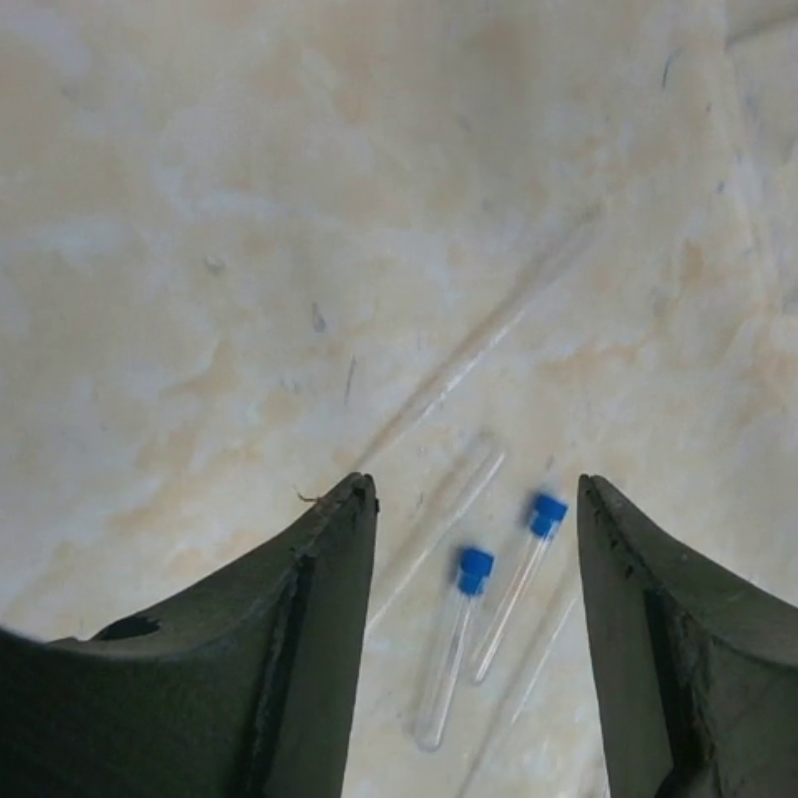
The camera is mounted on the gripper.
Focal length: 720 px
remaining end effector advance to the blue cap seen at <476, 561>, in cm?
5 centimetres
